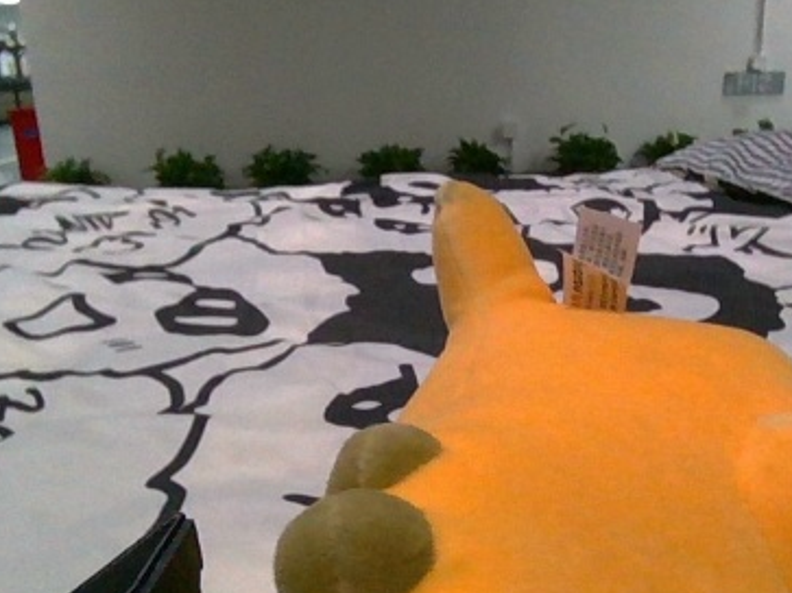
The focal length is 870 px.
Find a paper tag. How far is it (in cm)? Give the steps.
Pixel: (603, 258)
Edges: (570, 254), (633, 265)
Span in the image = sqrt((633 - 570)**2 + (265 - 254)**2) = 64 px
Actual span ~ 2.1 cm
Depth = focal length * actual span / span in the image = 870 * 2.1 / 64 = 28.5 cm
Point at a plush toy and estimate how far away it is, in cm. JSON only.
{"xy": [653, 543], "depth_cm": 14.4}
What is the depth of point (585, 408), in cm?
18.0
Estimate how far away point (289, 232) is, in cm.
94.3
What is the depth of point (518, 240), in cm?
27.7
